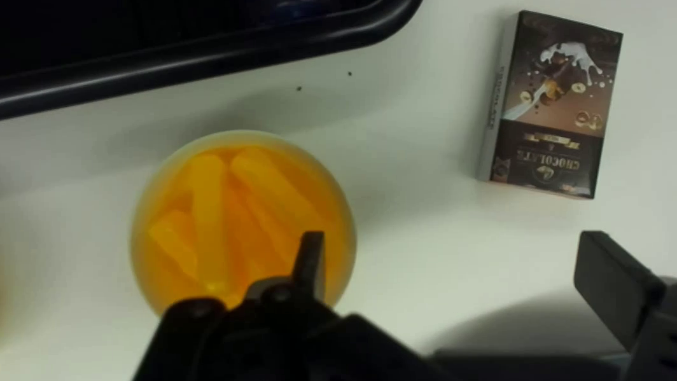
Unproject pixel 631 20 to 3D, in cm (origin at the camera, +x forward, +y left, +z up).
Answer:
(22.2, -14.3, 8.3)

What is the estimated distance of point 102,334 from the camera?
0.213 metres

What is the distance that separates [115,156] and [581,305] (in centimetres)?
23.3

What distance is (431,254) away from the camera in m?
0.223

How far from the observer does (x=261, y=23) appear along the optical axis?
18.0 centimetres

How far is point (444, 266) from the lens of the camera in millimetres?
224

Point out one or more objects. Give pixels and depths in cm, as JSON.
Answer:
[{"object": "black-rimmed tray", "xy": [306, 39], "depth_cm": 17.8}, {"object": "chocolate box", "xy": [553, 107], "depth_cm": 20.4}]

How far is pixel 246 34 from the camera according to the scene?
17.6 cm

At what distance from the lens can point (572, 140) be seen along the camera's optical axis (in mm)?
205

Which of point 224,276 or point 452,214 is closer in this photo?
point 224,276

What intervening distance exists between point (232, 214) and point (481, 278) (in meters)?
0.132

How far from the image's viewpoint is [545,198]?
226 millimetres

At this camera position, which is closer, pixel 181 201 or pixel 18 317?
pixel 181 201

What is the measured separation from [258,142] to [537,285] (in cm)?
15.7

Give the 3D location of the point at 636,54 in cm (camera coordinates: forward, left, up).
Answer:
(22.3, -14.7, 6.7)

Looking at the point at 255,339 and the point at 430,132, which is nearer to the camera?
the point at 255,339

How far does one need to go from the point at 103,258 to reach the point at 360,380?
166 mm

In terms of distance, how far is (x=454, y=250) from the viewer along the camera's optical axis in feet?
0.735
